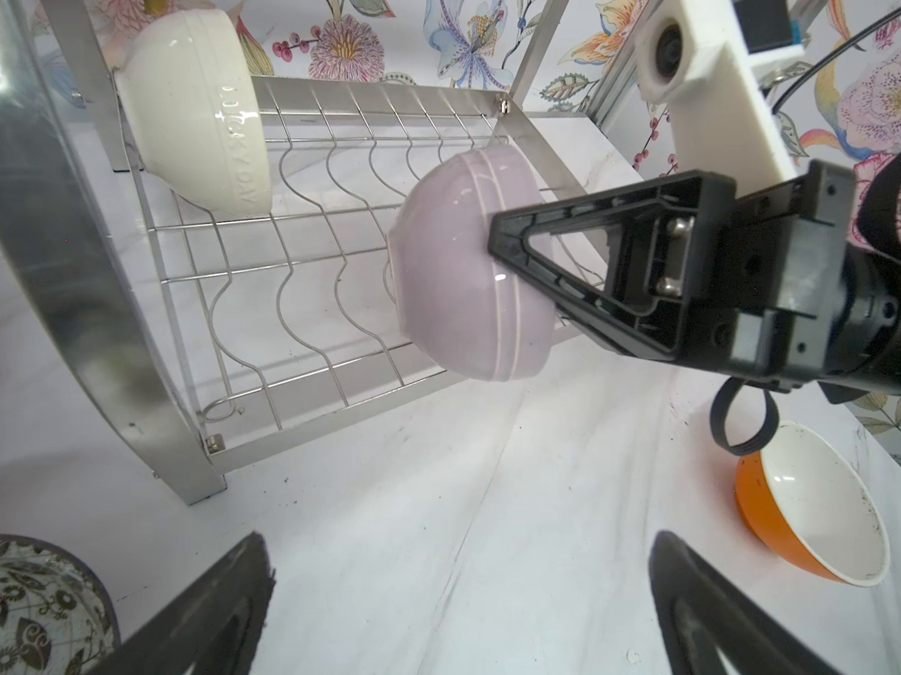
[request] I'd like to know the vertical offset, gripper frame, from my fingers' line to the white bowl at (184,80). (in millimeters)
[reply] 109 up
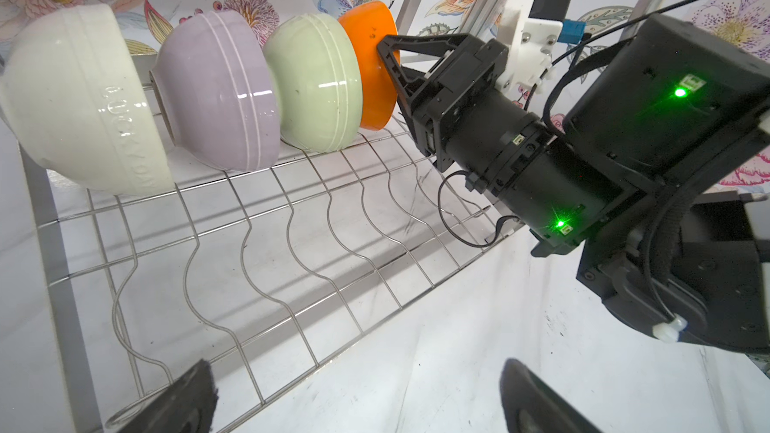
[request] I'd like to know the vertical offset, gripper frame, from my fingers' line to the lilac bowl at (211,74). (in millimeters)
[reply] 77 up
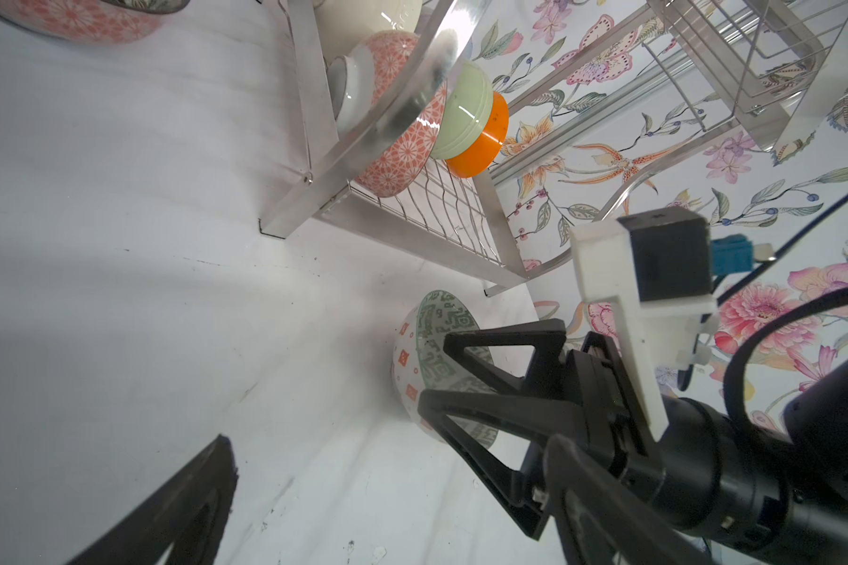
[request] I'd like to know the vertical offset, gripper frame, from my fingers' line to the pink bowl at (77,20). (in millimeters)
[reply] 119 up
